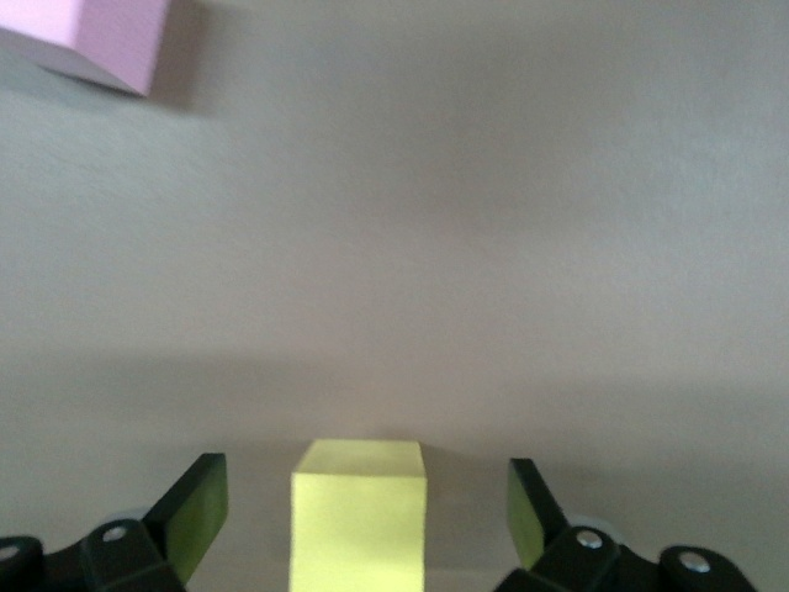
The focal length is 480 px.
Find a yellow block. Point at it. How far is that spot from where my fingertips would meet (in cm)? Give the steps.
Where the fingertips would meet: pixel (368, 482), depth ~ 16.4 cm
Yellow block: pixel (358, 511), depth ~ 21.1 cm
Forward = object depth - fingertip depth = 21.1 - 16.4 = 4.7 cm
Right of the fingertips ~ -0.8 cm
Down from the fingertips ~ 3.1 cm
Straight-line distance = sqrt(forward**2 + right**2 + down**2) = sqrt(4.7**2 + (-0.8)**2 + 3.1**2) = 5.7 cm
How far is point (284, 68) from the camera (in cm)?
25.4
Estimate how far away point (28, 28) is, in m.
0.198
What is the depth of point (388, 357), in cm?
26.8
